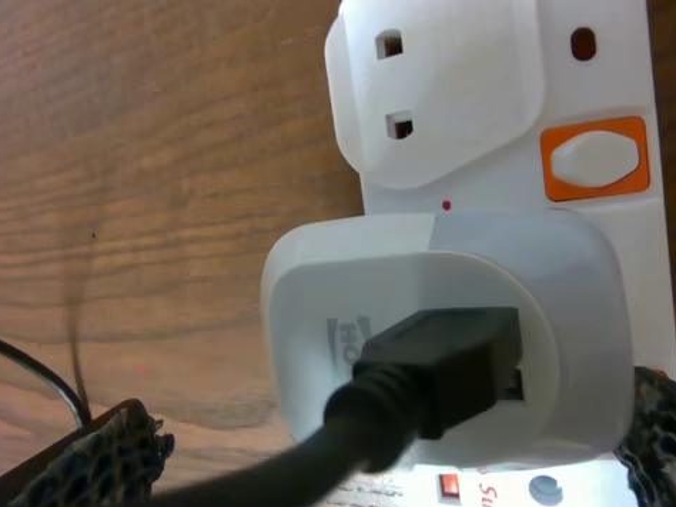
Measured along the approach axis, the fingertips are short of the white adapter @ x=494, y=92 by 0.03m.
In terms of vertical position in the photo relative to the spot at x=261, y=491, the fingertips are further up.
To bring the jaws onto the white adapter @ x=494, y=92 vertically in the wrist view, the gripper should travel 0.06m up.
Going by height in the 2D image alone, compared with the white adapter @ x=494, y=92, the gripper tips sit lower.
